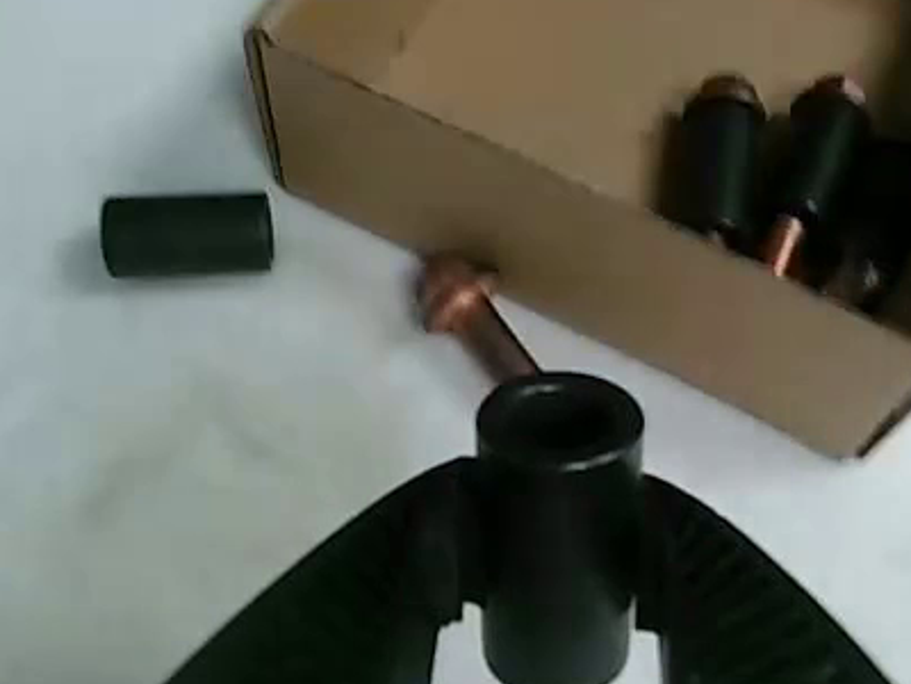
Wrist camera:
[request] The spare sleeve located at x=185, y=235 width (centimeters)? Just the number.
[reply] 1.8
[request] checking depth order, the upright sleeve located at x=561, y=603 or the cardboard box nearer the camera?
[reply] upright sleeve
